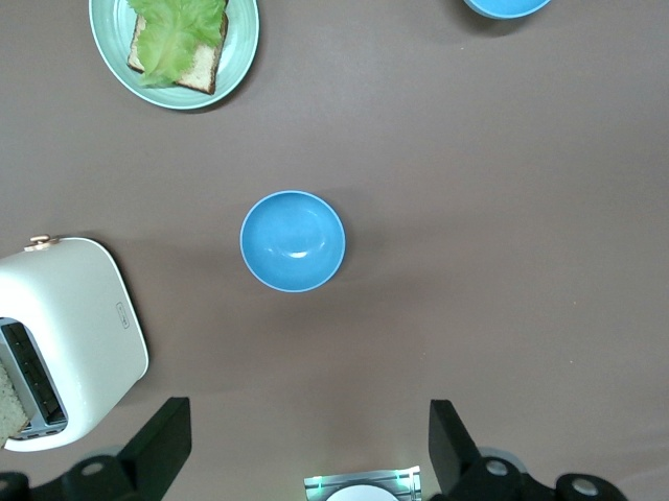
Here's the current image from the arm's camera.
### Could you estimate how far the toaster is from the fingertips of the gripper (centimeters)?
41.3cm

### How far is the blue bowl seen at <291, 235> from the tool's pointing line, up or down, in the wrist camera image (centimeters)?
up: 5.4cm

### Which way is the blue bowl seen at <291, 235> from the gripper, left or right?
left

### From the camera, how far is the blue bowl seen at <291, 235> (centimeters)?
55.8cm

